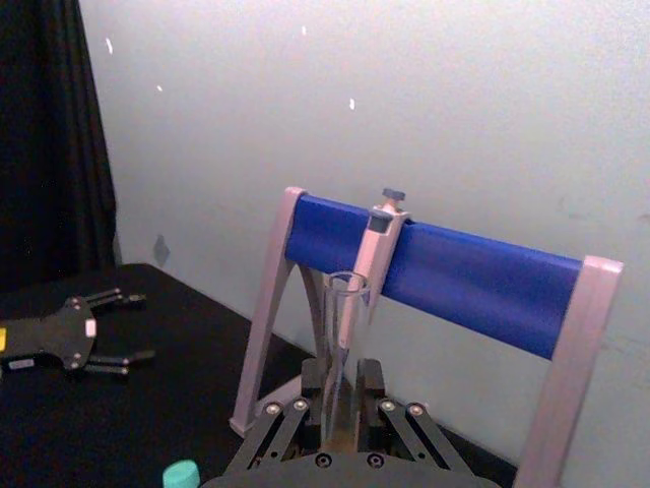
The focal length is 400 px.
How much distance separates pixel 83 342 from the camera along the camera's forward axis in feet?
1.220

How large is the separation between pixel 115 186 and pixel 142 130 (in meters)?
0.197

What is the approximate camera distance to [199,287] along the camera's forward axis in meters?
0.774

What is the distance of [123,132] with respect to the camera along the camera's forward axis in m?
0.830

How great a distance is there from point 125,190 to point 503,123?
79.5 centimetres

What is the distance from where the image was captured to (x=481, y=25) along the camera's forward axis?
14.08 inches

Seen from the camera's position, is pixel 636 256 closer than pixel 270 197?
Yes

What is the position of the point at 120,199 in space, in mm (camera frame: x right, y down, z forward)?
(-460, -101, 906)

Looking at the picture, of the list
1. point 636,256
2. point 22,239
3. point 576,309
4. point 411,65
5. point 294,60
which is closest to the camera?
point 576,309

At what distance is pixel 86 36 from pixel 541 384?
1.021m

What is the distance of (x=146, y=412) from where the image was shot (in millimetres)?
462

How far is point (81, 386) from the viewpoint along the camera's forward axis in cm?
49.3

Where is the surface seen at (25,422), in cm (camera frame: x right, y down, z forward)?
(-32.4, 19.4, 43.3)

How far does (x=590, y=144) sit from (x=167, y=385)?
0.528 metres

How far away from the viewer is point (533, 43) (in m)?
0.335

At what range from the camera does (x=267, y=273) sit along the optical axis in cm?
41.7

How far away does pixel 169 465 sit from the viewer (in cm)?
39.6

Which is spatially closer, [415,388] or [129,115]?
[415,388]

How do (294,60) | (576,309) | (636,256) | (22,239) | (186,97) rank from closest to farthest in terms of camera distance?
(576,309) → (636,256) → (294,60) → (186,97) → (22,239)

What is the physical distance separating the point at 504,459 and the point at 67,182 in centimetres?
94.6

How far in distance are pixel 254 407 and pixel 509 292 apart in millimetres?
301

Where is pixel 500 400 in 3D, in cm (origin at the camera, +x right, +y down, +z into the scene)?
(19.0, 16.7, 42.6)

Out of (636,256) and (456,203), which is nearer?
(636,256)
